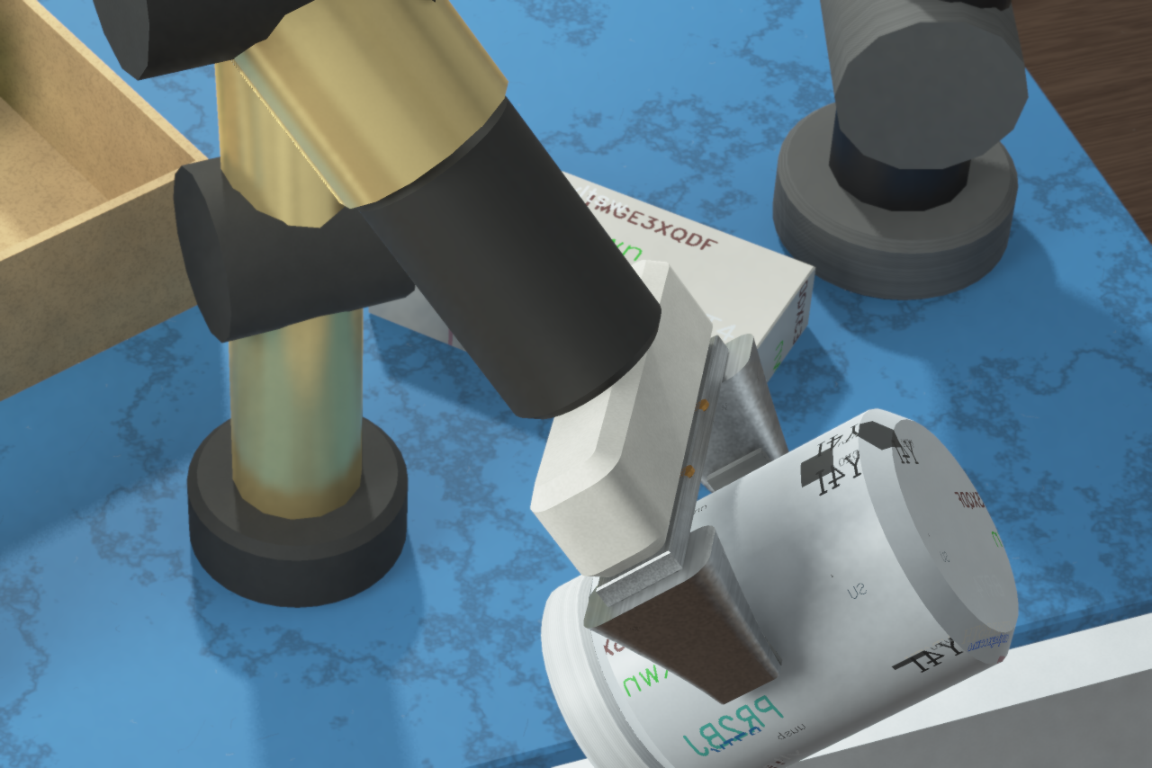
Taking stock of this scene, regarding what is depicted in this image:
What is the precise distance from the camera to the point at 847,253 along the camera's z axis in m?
1.453

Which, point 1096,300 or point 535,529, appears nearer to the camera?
point 535,529

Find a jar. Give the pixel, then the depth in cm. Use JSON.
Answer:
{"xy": [829, 593], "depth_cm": 83.6}

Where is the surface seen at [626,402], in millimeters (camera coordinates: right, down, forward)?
(12, 4, 827)

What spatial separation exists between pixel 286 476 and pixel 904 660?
0.496 metres

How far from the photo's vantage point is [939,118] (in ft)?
4.609

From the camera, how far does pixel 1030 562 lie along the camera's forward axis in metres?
1.363

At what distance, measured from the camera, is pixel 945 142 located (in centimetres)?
141.4

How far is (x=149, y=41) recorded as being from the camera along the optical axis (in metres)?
0.779

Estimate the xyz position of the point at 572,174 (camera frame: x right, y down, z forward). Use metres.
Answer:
(-0.001, -0.093, 1.518)

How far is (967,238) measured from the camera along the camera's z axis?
145.1 centimetres

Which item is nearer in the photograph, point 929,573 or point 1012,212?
point 929,573

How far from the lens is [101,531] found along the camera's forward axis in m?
1.351

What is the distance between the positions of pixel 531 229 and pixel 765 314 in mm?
597

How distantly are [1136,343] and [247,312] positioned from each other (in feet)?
1.416

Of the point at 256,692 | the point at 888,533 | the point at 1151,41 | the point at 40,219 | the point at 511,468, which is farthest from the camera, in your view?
the point at 1151,41

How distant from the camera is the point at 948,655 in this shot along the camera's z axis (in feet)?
2.755

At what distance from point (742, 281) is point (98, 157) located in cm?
28.6
